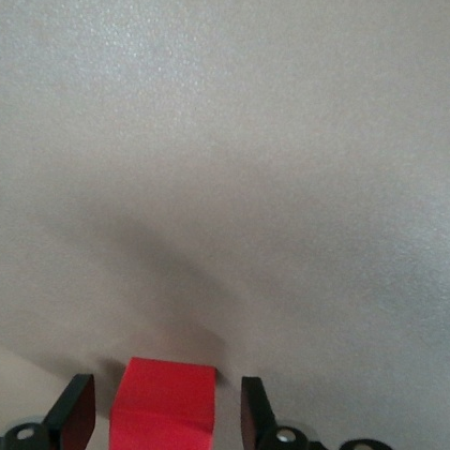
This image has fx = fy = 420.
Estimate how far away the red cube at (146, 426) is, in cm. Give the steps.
Physical span ≈ 3.4 cm
Edges: (109, 422), (212, 435)
Span in the image = √((212 − 109)² + (435 − 422)²) = 104 px
Distance = focal length × physical span ÷ span in the image = 420 × 3.4 ÷ 104 = 13.7 cm
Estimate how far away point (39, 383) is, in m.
0.163
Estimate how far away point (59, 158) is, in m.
0.140
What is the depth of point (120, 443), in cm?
13.4
